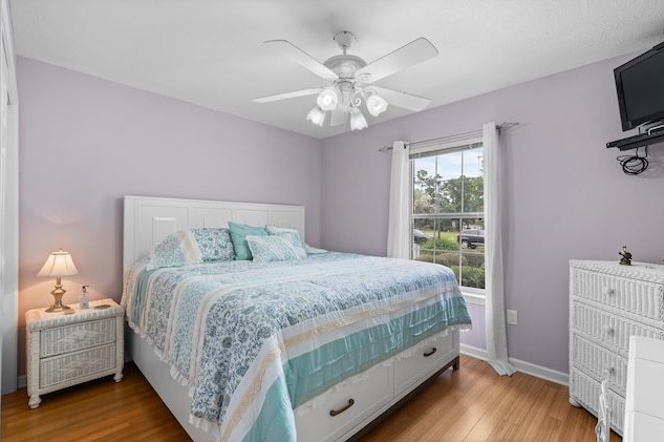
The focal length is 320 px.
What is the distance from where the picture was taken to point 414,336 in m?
2.14

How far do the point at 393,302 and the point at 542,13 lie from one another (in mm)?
1906

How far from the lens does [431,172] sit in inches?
138

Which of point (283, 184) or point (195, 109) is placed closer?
point (195, 109)

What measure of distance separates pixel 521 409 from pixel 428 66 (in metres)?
2.55

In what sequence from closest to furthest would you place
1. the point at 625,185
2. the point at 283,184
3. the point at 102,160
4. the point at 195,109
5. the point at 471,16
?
1. the point at 471,16
2. the point at 625,185
3. the point at 102,160
4. the point at 195,109
5. the point at 283,184

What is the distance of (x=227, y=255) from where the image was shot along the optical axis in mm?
2919

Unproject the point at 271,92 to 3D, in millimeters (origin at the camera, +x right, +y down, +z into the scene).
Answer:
(-566, -1188, 2989)

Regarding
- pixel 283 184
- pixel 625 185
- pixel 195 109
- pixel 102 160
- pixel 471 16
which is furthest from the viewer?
pixel 283 184

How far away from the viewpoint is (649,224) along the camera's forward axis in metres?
2.19

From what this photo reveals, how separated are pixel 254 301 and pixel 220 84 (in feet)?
7.16

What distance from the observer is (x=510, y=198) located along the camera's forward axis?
283 cm

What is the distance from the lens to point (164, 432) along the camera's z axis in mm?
1900

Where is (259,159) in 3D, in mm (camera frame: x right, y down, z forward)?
(-875, -747, 3885)

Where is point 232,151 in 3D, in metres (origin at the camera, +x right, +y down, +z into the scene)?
(-1.12, -0.78, 3.63)

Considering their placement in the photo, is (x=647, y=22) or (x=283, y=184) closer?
(x=647, y=22)

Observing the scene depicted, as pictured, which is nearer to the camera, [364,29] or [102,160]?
[364,29]

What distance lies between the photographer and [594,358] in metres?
2.04

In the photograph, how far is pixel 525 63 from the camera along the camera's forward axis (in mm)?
2447

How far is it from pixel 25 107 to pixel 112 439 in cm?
240

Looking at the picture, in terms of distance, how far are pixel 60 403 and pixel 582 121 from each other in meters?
4.27

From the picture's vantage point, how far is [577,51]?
7.46 feet

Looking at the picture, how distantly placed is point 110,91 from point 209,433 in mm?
2798
